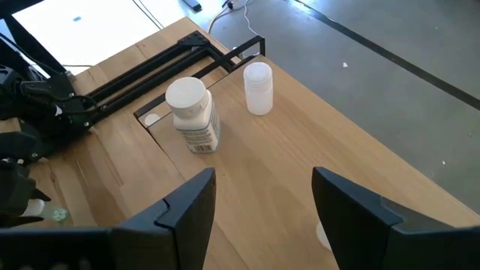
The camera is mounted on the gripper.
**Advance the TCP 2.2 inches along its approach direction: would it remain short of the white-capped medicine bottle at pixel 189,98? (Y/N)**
Y

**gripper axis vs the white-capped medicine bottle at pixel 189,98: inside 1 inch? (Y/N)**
N

